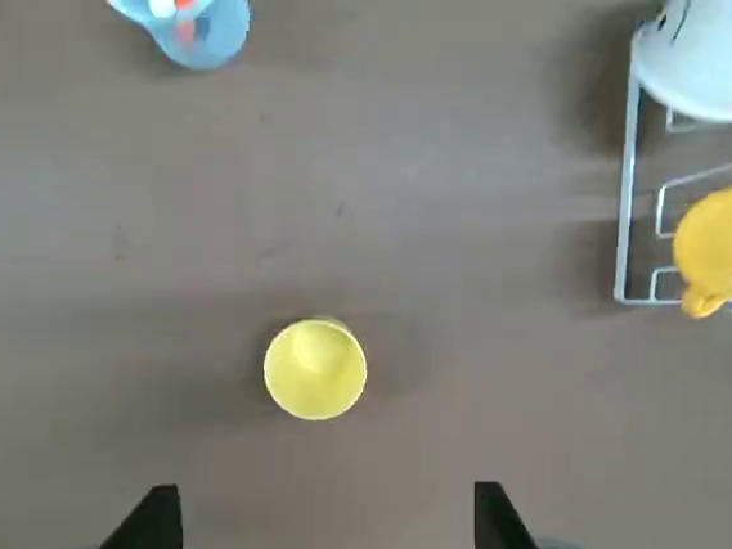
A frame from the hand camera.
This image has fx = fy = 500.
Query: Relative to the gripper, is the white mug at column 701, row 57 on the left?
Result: No.
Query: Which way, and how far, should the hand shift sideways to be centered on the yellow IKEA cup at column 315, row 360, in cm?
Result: 3.0 centimeters left.
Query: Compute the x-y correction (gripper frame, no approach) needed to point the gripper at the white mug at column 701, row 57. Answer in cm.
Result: 21.6 centimeters right / 19.1 centimeters up.
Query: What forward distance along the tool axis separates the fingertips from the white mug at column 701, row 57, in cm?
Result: Roughly 16.9 centimeters.
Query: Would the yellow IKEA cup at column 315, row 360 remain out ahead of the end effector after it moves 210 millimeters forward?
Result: Yes.
